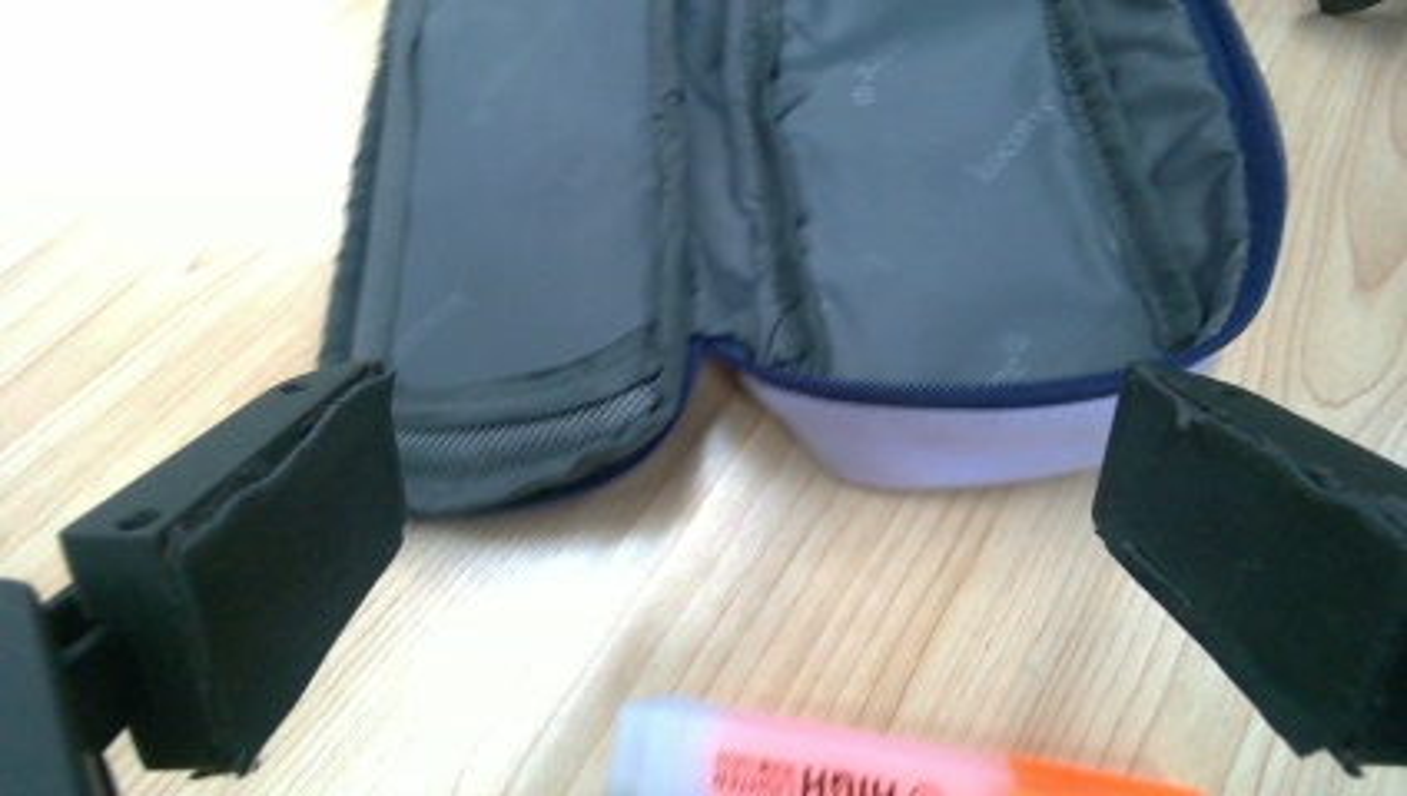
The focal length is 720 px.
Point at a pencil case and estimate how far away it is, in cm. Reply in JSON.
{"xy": [920, 207], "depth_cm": 20.9}
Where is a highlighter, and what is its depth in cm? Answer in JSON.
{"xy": [695, 751], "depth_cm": 14.7}
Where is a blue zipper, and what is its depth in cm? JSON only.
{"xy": [1222, 44], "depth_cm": 19.6}
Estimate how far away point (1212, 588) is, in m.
0.072
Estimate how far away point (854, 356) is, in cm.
19.0
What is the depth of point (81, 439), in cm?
19.5
